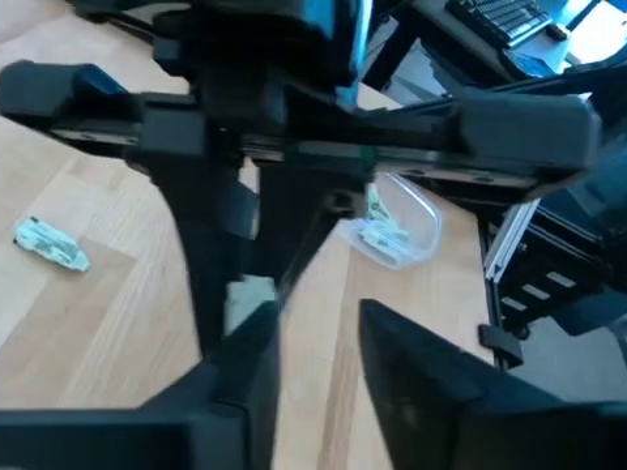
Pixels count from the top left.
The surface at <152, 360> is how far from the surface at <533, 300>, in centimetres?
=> About 61.4 centimetres apart.
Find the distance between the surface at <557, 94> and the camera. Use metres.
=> About 0.476 metres.
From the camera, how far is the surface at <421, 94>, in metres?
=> 2.340 metres.
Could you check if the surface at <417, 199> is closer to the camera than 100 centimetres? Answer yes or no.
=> Yes
